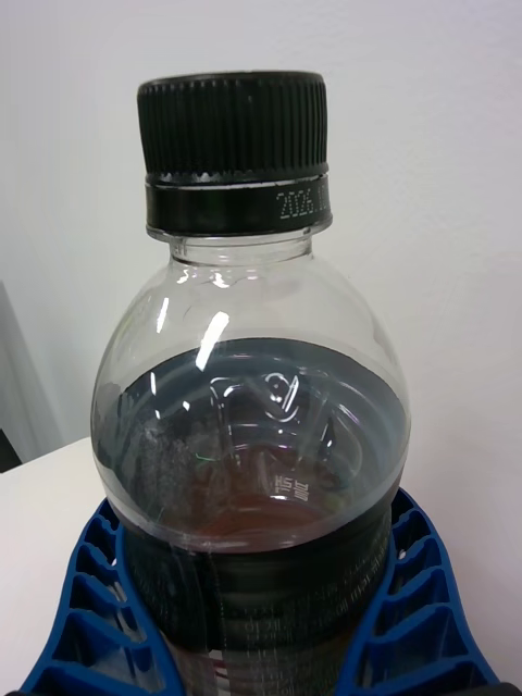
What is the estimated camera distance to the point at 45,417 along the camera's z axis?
116.5 cm

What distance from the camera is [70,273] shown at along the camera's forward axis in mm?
677

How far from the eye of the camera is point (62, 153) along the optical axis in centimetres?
55.9

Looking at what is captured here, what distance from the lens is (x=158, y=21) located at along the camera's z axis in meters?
0.339

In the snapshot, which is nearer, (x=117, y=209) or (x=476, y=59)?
(x=476, y=59)

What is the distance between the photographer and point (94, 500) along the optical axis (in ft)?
1.857

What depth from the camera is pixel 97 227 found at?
1.792ft

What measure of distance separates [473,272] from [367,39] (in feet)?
0.433

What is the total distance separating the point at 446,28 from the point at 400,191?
7.1cm

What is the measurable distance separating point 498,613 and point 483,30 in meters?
0.311

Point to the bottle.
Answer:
(251, 434)

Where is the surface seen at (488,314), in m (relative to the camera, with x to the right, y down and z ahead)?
(0.117, -0.018, 0.214)

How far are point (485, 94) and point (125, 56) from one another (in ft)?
1.112

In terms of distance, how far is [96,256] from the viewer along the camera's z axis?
0.573 m

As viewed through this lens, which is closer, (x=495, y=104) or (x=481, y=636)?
(x=495, y=104)

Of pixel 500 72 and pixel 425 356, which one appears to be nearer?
pixel 500 72

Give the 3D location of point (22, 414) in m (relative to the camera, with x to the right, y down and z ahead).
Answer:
(-0.815, 0.222, 1.475)

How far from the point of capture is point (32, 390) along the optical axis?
120.6cm
